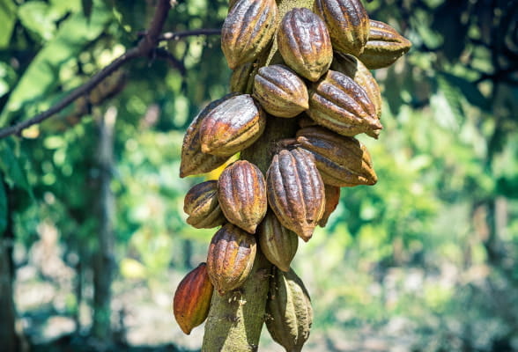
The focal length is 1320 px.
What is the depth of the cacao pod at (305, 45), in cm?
226.8
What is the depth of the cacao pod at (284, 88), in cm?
225.9
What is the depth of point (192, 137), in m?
2.346
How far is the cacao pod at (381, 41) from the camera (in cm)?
240.3
